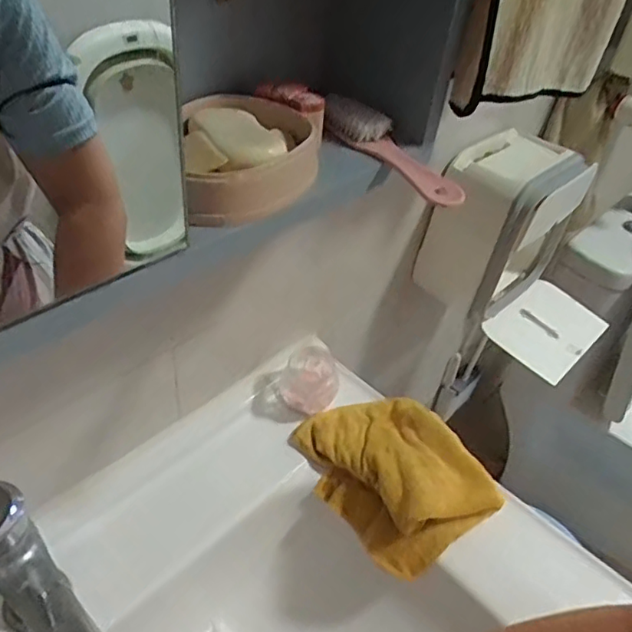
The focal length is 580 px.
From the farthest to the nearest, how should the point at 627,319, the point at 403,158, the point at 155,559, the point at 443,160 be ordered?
the point at 627,319
the point at 443,160
the point at 155,559
the point at 403,158

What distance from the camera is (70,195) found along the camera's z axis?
0.59 m

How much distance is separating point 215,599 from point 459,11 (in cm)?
59.1

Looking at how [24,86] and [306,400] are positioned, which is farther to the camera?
[306,400]

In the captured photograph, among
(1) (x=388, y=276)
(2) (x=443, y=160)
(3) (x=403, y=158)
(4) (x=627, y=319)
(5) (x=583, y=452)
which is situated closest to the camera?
(3) (x=403, y=158)

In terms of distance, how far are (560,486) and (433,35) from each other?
1.39m

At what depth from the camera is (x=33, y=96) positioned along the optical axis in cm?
55.2

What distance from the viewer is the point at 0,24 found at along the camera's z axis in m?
0.52

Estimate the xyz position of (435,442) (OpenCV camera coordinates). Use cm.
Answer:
(12.5, 13.3, 60.4)

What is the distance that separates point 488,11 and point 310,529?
1.678 ft

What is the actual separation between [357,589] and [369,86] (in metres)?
0.49

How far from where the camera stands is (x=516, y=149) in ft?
2.78

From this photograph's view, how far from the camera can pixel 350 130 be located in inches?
17.10

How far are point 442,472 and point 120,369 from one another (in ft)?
1.10

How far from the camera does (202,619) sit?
608 mm

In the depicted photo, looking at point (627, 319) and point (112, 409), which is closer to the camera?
point (112, 409)

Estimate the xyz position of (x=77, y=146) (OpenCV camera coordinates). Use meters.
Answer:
(-0.239, -0.170, 0.582)

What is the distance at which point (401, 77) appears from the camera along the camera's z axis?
1.437ft

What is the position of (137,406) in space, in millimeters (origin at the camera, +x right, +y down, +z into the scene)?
(-178, 91, 579)

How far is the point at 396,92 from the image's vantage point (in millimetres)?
444

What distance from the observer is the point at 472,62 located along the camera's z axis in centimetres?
42.0

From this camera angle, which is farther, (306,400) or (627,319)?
(627,319)

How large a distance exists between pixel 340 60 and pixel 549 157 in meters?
0.49
